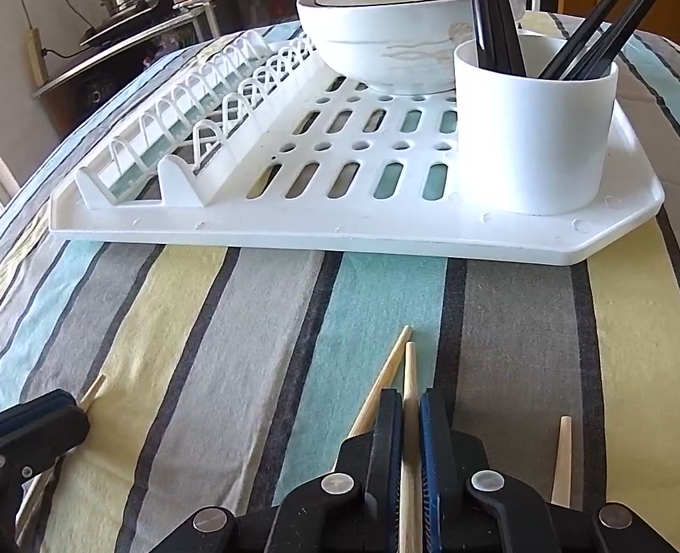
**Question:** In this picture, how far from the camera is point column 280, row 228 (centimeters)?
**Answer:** I'd estimate 17.7 cm.

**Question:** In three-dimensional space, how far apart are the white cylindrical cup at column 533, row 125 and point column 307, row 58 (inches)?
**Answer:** roughly 9.5 in

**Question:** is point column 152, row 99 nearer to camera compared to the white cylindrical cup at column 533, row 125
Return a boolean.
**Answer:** False

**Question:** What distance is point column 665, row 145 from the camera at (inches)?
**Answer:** 7.5 in or so.

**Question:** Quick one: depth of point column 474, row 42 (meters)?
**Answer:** The camera is 0.156 m from point column 474, row 42.

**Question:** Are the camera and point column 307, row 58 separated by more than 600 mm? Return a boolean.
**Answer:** False

